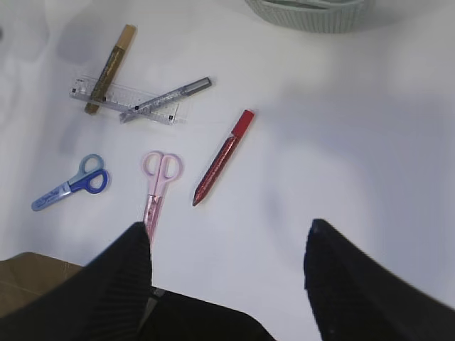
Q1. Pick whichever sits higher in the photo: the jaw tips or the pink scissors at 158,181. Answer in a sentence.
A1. In the photo, the pink scissors at 158,181 appears higher than the jaw tips.

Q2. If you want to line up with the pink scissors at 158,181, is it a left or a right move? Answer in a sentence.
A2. The pink scissors at 158,181 lies to the gripper's left.

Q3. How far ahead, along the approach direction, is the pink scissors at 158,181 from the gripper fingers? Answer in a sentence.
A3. Only counting the approach direction, the pink scissors at 158,181 is forward of the fingertip plane by 289 mm.

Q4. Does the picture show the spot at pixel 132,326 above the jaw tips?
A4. No.

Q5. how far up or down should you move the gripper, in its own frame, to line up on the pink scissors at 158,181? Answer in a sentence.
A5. The gripper's vertical error to the pink scissors at 158,181, expressed in its own frame, is 137 mm down.

